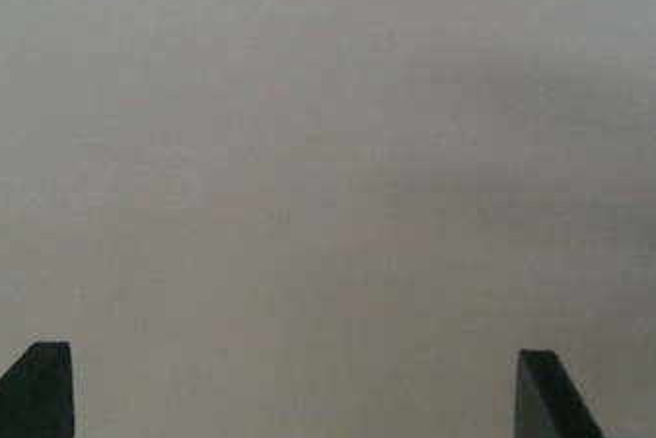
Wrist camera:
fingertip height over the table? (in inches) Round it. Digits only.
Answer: 18
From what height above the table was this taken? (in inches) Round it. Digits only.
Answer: 24
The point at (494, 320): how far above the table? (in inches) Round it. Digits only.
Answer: 0
